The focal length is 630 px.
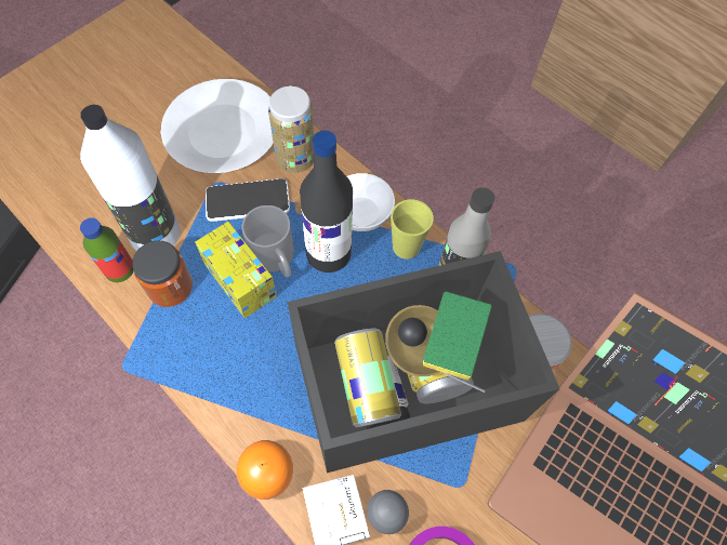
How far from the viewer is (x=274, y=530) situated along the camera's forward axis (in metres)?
1.667

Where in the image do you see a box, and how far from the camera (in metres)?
(236,269), 0.962 metres

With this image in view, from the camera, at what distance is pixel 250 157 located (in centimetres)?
113.4

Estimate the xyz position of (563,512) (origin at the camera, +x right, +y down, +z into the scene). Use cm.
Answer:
(27.1, 32.7, 89.0)

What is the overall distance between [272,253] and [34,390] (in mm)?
1222

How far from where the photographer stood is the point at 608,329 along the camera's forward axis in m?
0.898

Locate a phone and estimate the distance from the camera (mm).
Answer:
(245, 198), 1102 mm

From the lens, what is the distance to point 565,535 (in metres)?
0.876

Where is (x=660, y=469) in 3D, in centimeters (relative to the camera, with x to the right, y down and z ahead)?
(41.3, 27.6, 91.9)

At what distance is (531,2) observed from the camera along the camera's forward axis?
2574 millimetres

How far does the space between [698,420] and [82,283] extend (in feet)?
3.099

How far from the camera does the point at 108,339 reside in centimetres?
188.7

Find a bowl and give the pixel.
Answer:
(370, 201)

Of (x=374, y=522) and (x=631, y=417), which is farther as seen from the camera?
(x=631, y=417)

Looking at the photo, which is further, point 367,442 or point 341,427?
point 341,427

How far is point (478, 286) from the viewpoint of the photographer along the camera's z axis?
95.0 cm

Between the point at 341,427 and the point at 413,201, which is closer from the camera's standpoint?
the point at 341,427

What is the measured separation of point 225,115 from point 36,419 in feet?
3.782

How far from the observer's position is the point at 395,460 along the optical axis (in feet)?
3.021

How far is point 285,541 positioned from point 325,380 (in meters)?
0.890

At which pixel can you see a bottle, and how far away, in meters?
(470,229), 0.896 meters
